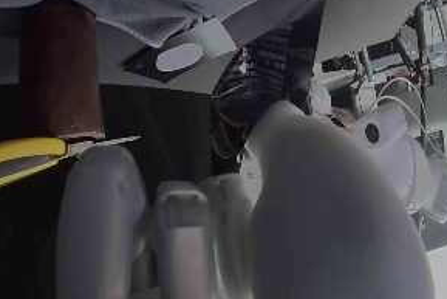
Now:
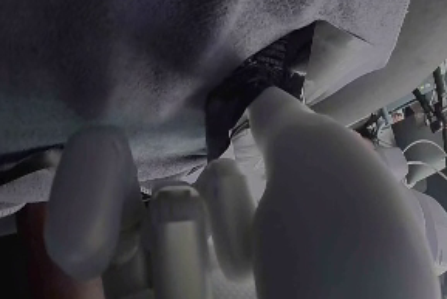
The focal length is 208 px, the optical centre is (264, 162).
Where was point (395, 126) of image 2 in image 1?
[377, 86]
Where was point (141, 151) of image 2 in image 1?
out of view
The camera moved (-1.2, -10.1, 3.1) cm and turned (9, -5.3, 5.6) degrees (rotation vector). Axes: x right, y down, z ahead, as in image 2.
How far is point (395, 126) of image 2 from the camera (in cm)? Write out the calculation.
Match in image 1: (377, 86)
Lens distortion: too large to triangulate
Estimated depth ~ 124.6 cm
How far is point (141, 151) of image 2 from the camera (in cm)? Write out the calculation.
Match in image 1: out of view, so can't triangulate
Estimated depth ~ 14.4 cm
